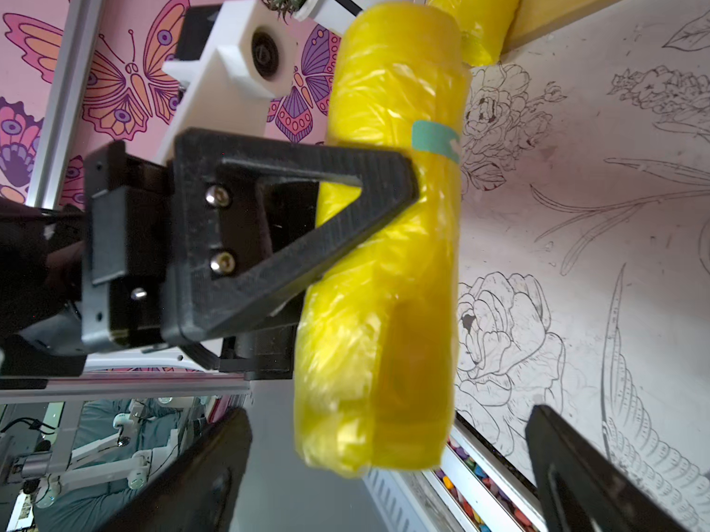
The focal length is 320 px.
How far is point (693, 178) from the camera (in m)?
0.19
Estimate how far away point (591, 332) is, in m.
0.21
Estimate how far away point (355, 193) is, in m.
0.10
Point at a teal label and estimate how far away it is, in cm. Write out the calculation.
Pixel: (433, 138)
Endpoints: (411, 131), (459, 147)
Span in the image = sqrt((459 - 411)^2 + (147 - 131)^2) = 51 px
Actual span ≈ 1.7 cm
Distance from the camera = focal length * actual span / span in the image = 320 * 1.7 / 51 = 10.7 cm
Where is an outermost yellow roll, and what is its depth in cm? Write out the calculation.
Pixel: (377, 337)
Endpoints: (370, 466), (392, 3)
Span in the image = sqrt((392 - 370)^2 + (466 - 3)^2) = 464 px
Actual span ≈ 13.4 cm
Distance from the camera = focal length * actual span / span in the image = 320 * 13.4 / 464 = 9.2 cm
